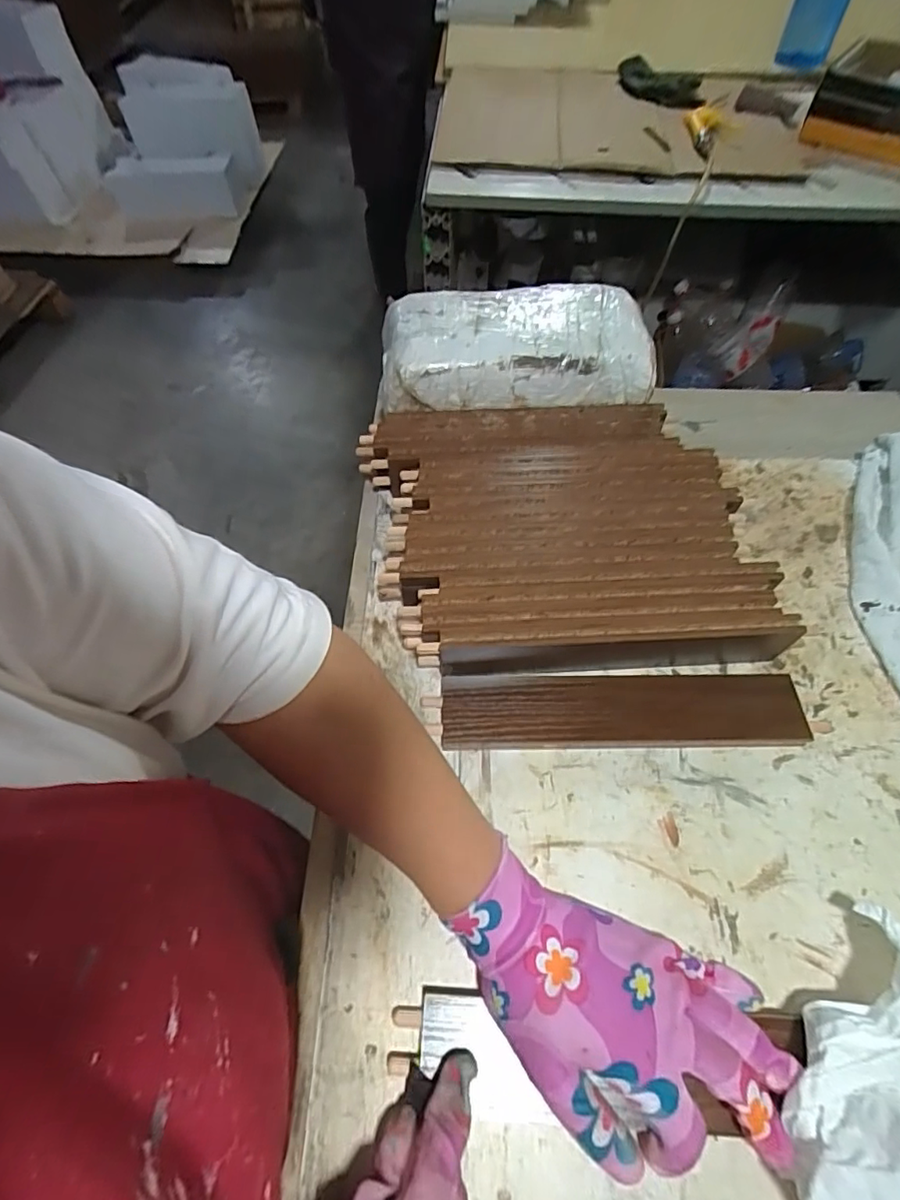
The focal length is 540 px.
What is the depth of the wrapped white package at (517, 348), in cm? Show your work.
Endpoints: (383, 353), (654, 344)
True span: about 25.2 cm
Apparent span = sqrt((654 - 383)^2 + (353 - 344)^2) = 271 px
Depth = focal length * true span / apparent span = 540 * 25.2 / 271 = 50.2 cm
